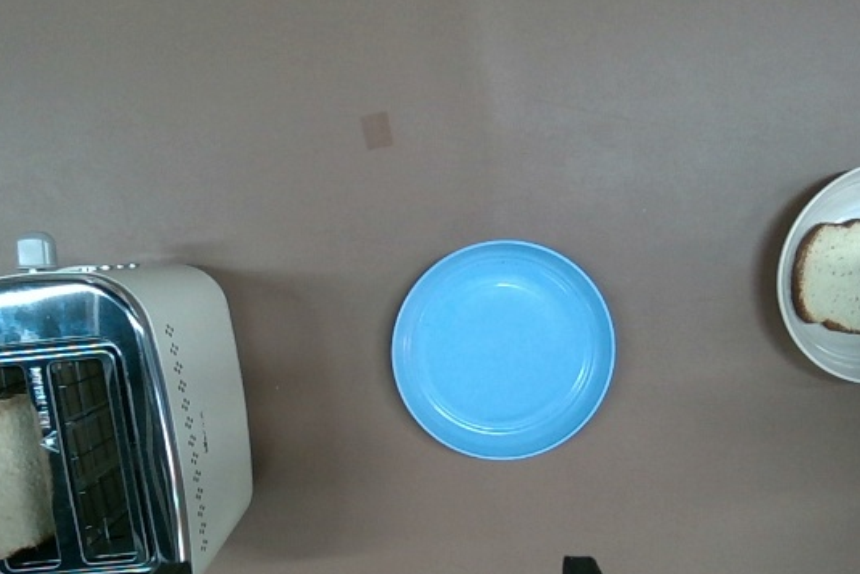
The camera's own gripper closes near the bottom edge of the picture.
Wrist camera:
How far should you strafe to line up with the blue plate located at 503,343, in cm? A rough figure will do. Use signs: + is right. +9
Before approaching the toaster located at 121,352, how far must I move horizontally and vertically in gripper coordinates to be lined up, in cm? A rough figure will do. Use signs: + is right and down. (-18, -3)
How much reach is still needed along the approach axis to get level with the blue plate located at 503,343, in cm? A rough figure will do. 41
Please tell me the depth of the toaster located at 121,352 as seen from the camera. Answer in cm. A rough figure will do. 40
